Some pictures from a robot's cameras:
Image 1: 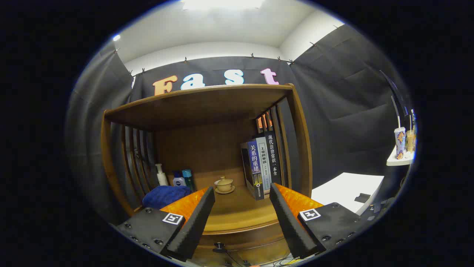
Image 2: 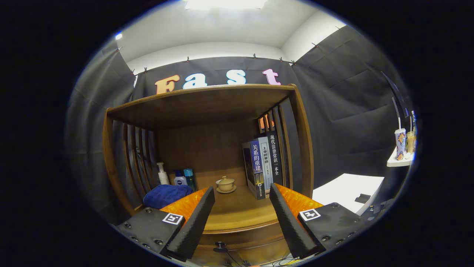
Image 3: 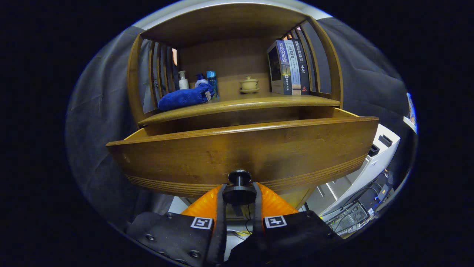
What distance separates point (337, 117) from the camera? ~21.3 centimeters
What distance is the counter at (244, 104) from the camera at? ~24.3 centimeters
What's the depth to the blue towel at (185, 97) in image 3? ~32.2 centimeters
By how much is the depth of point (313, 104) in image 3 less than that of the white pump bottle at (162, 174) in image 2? 23.6 centimeters
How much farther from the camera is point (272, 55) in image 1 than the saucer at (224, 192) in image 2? 70.6 centimeters
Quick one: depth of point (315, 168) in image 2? ~104.1 centimeters
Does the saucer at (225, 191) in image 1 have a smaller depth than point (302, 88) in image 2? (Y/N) Y
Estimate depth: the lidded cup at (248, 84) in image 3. ~45.9 centimeters
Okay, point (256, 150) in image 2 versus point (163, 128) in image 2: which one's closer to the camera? point (256, 150) in image 2
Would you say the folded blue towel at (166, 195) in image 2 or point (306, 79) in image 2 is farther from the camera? point (306, 79) in image 2
